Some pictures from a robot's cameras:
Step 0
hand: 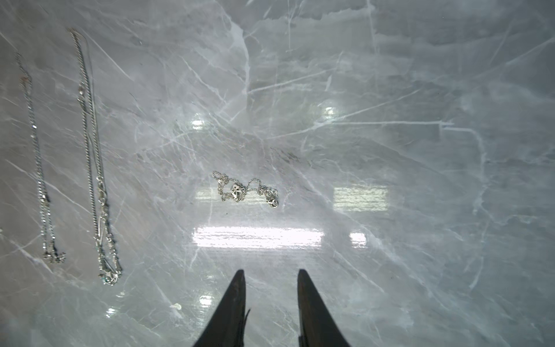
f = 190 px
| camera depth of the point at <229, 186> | 18.3 centimetres |
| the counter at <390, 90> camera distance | 14.8 centimetres |
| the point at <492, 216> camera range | 14.9 centimetres |
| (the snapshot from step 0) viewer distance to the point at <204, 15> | 16.3 centimetres |
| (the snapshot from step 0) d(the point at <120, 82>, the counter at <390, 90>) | 24.0 centimetres |
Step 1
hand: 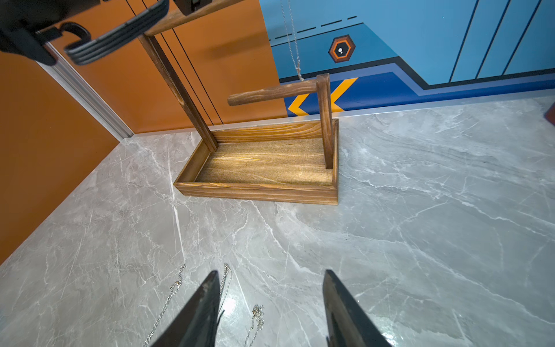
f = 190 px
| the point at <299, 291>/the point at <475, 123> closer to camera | the point at <299, 291> |
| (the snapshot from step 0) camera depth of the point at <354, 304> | 18.0 centimetres |
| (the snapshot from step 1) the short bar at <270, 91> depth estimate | 26.5 centimetres |
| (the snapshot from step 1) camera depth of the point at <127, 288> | 30.8 centimetres |
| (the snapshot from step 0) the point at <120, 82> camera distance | 18.6 centimetres |
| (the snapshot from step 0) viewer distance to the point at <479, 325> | 16.4 centimetres |
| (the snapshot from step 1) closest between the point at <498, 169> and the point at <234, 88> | the point at <498, 169> |
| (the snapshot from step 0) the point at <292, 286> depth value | 18.8 centimetres |
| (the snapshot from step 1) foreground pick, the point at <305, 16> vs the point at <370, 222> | the point at <370, 222> |
